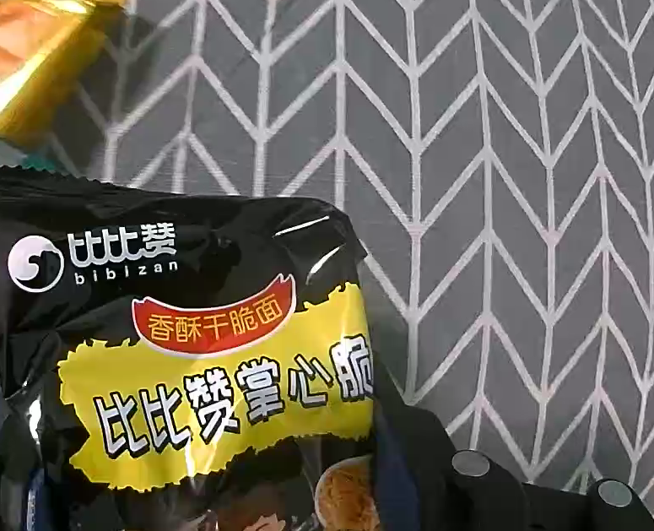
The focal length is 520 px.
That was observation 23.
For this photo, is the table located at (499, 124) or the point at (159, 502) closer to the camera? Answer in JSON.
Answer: {"result": "point at (159, 502)"}
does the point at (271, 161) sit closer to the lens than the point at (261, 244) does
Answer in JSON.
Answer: {"result": false}
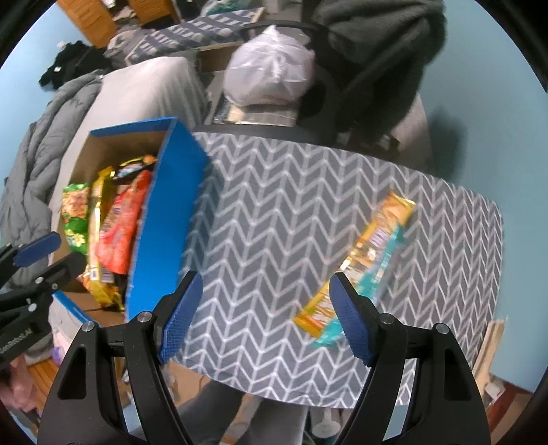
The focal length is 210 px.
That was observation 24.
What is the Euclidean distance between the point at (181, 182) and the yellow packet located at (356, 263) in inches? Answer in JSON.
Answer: {"result_in": 9.5}
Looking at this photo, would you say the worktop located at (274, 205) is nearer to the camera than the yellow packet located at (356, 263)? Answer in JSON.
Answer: {"result": false}
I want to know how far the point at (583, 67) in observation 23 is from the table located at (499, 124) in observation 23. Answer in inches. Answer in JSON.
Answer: {"result_in": 1.9}
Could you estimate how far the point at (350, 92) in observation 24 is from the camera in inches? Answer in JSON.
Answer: {"result_in": 11.3}
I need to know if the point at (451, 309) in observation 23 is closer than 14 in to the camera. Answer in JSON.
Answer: {"result": true}
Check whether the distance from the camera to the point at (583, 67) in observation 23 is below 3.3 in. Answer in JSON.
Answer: {"result": false}
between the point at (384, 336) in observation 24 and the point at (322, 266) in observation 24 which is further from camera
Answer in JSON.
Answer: {"result": "point at (322, 266) in observation 24"}
